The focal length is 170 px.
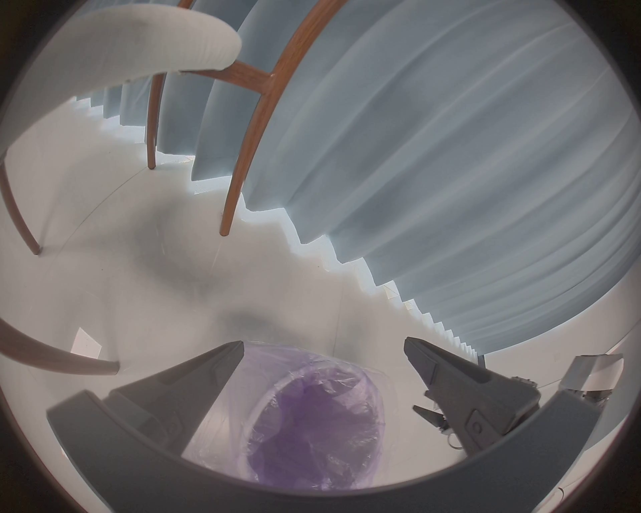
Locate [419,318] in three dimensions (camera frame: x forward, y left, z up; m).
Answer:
(0.891, -0.580, -0.358)

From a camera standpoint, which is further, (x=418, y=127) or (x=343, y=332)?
(x=343, y=332)

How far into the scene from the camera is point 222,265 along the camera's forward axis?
1.369ft

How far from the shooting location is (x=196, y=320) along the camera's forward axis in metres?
0.322

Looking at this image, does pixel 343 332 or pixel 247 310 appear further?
pixel 343 332

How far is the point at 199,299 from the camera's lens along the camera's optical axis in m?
0.347

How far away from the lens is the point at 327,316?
1.801ft

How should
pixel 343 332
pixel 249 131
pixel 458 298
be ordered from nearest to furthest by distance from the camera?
pixel 249 131
pixel 343 332
pixel 458 298

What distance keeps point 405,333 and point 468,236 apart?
0.539m

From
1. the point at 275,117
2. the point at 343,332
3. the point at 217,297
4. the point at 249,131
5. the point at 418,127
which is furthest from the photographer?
the point at 343,332

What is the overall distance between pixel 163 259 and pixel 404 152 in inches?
23.36

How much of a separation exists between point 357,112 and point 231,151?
34.8cm

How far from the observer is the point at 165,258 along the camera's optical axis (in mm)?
329

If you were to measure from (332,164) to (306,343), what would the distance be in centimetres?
48.6

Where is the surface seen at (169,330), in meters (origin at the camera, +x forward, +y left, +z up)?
(0.275, 0.317, -0.155)

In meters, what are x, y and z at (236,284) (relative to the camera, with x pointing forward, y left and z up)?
(0.421, 0.217, -0.070)

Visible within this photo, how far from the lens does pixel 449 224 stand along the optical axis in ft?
1.562

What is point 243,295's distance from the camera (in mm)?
418

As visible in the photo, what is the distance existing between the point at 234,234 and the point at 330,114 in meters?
0.403

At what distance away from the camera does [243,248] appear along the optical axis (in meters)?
0.477

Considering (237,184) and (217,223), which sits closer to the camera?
(237,184)

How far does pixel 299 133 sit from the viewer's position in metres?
0.332

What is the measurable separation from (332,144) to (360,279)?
0.532 metres
